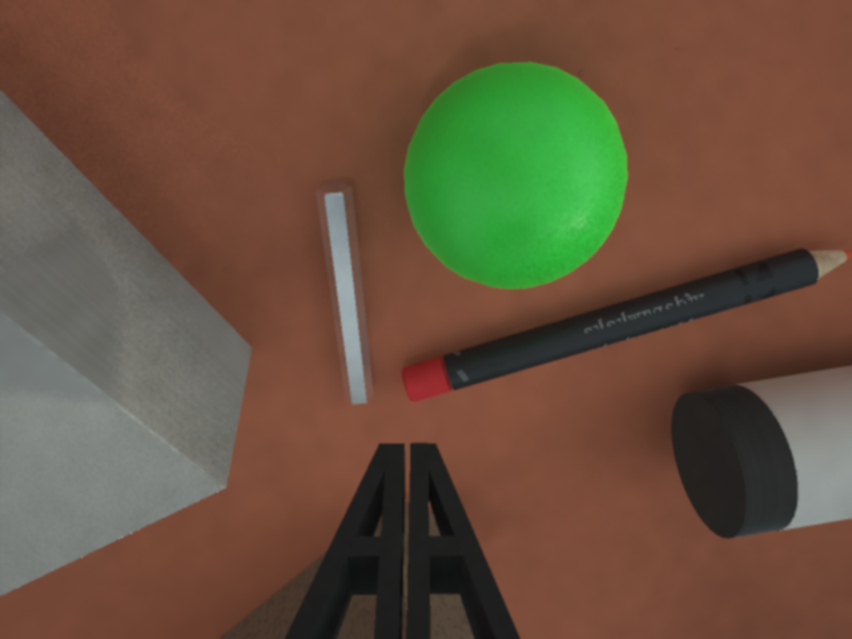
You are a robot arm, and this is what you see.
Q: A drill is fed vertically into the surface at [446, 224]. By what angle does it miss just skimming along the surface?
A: 41°
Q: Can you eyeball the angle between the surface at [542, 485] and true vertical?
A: 90°
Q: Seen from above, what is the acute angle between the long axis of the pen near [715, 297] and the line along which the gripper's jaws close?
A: 16°
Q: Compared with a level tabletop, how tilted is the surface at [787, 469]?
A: 41°
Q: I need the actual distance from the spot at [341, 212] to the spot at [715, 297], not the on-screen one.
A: 11 cm
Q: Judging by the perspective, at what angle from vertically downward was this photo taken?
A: 37°
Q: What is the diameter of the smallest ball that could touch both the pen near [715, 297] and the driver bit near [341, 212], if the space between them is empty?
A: 1 cm
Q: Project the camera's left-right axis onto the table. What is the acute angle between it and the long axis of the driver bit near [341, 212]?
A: 89°
